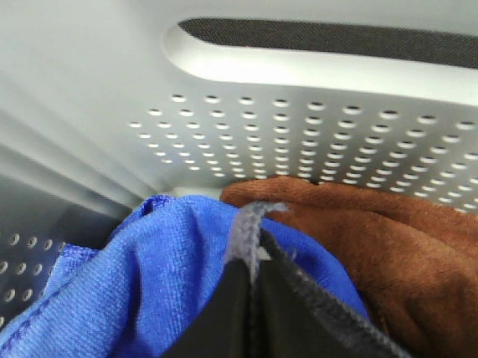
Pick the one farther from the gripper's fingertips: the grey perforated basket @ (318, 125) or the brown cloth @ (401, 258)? brown cloth
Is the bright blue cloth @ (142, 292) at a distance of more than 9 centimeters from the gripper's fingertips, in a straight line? no
